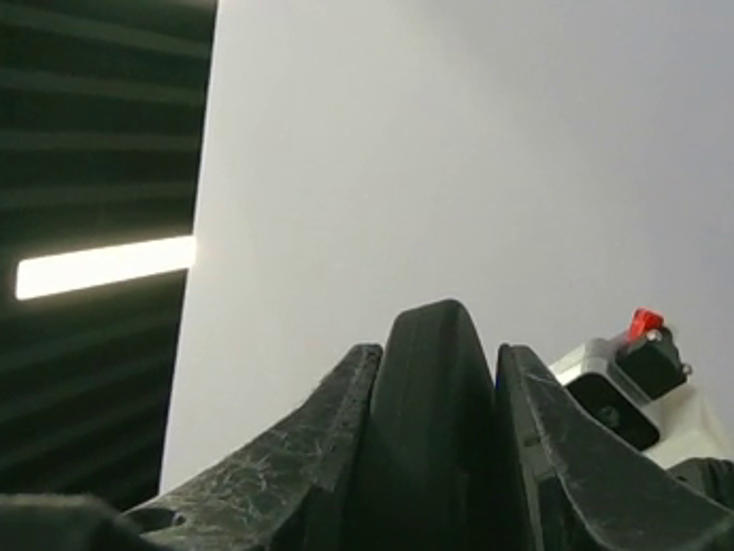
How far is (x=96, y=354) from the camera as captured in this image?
2.913 meters

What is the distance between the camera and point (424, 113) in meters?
0.812

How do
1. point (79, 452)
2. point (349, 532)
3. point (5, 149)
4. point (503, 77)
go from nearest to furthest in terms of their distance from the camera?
point (349, 532) → point (503, 77) → point (5, 149) → point (79, 452)

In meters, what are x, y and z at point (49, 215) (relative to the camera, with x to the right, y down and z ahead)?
(-0.898, -0.172, 2.490)

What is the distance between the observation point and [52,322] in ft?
8.812

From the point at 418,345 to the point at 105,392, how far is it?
3061 millimetres

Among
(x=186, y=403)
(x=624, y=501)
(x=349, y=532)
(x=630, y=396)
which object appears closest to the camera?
(x=624, y=501)

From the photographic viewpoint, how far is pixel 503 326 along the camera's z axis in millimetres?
811

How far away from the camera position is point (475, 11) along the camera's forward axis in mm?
776

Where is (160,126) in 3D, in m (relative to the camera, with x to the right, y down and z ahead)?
(-0.629, -0.460, 2.646)

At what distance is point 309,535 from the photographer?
76mm

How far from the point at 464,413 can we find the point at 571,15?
69.4 centimetres

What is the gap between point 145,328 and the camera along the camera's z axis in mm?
3048

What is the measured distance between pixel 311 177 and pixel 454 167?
15.5 cm

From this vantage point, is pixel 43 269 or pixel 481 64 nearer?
pixel 481 64

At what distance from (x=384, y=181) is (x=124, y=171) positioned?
200.6 cm

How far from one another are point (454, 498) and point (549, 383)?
25mm

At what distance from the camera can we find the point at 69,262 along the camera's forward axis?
8.597 ft

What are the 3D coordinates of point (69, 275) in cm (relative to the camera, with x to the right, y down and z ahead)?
(-89.0, -0.2, 262.8)

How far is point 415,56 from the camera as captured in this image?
80.6 cm

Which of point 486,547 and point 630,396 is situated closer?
point 486,547

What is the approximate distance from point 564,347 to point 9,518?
780 mm

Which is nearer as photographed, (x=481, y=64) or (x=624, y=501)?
(x=624, y=501)
